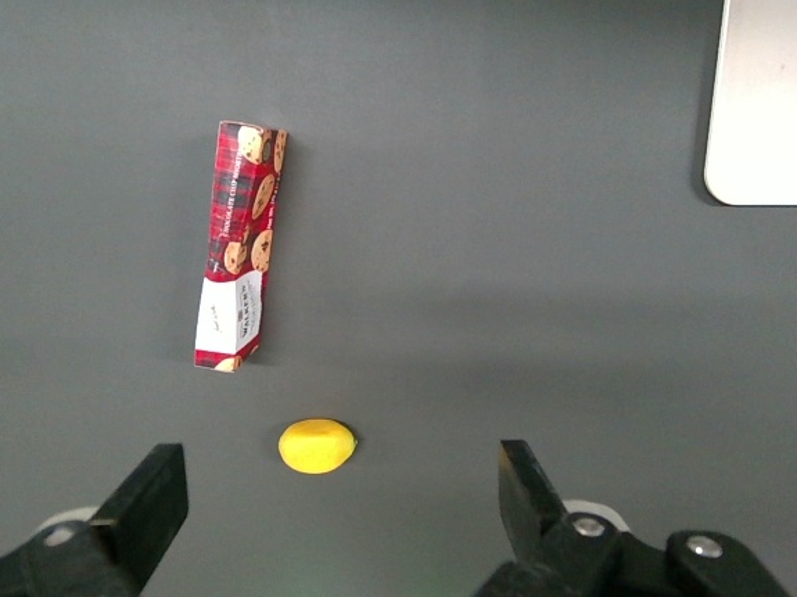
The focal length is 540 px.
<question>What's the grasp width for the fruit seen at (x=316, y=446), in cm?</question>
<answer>I'd estimate 6cm.</answer>
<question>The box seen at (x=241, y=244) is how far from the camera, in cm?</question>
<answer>Approximately 48cm.</answer>
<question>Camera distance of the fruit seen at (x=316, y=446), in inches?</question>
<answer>22in.</answer>
